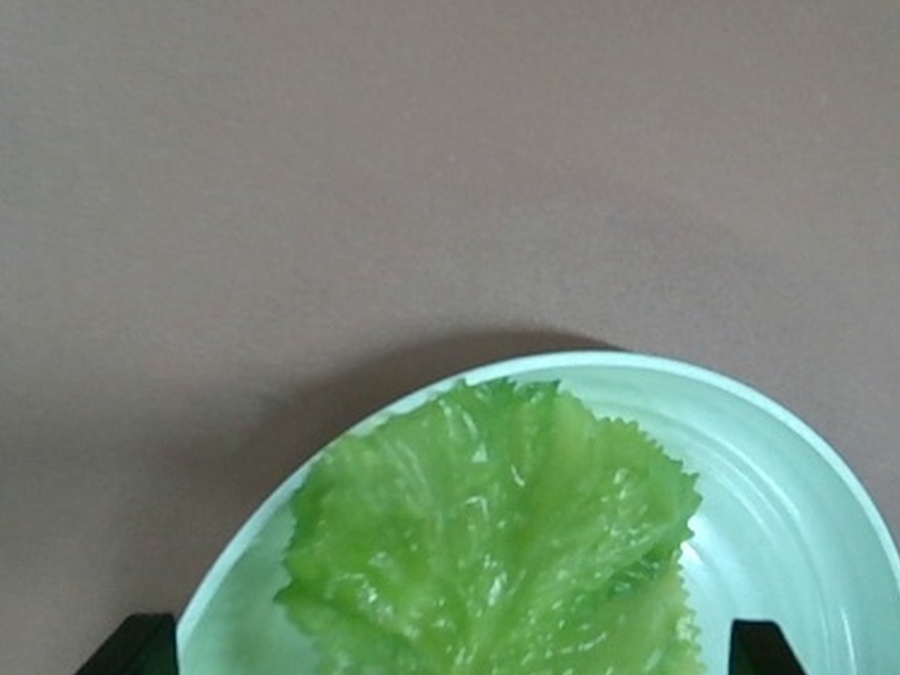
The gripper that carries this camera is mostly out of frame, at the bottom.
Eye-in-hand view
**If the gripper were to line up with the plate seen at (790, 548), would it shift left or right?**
Right.

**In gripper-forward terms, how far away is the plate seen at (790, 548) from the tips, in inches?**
3.3 inches.

